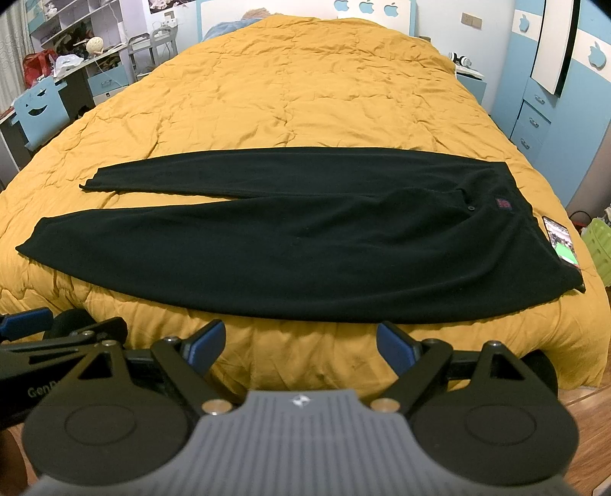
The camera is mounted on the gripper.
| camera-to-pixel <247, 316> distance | 31.2 centimetres |
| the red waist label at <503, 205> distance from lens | 39.9 centimetres |
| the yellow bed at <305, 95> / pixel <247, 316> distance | 73.7 centimetres |
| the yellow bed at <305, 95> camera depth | 78.6 centimetres |
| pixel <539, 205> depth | 44.5 centimetres |
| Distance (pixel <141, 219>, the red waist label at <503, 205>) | 59.0 centimetres |
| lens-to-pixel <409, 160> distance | 52.3 centimetres |
